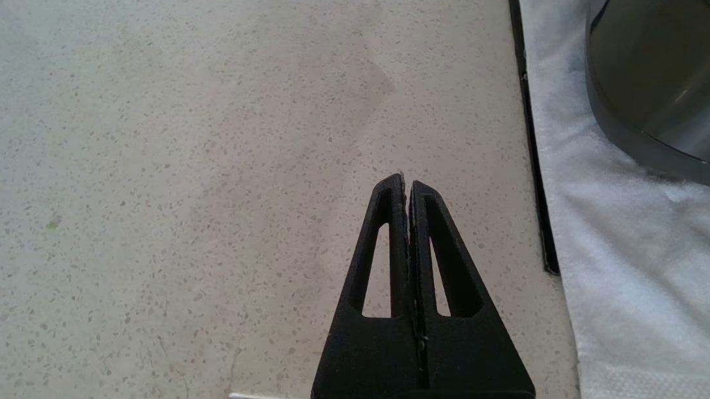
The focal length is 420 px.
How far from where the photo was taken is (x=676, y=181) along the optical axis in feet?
1.101

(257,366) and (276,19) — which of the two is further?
(276,19)

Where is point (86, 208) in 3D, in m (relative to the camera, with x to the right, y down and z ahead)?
(-0.205, 0.007, 0.326)

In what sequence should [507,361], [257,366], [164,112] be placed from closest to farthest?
[507,361] → [257,366] → [164,112]

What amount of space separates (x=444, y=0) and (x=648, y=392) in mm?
415

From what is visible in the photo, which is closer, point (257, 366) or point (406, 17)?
point (257, 366)

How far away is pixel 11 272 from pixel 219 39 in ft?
0.891

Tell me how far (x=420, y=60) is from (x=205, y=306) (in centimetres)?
30.1

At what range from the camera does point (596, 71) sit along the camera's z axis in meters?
0.314

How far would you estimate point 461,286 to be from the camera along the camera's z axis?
98 millimetres

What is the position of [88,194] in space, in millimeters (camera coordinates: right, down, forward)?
(-207, -4, 333)

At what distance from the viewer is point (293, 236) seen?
0.318 meters

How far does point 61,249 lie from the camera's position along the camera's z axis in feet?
1.015

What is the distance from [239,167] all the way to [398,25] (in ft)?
0.771

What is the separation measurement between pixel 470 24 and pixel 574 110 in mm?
152

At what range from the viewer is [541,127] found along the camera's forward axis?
368 millimetres

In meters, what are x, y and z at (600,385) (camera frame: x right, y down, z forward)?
(0.159, 0.120, 0.268)

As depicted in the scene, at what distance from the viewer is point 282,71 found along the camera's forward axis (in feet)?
1.342

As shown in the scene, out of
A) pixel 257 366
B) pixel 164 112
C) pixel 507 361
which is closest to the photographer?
pixel 507 361

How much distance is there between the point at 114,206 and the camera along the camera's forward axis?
328 millimetres

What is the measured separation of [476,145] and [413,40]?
0.144 m

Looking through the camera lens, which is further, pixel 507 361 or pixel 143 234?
pixel 143 234

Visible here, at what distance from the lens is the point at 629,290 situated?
0.296 m
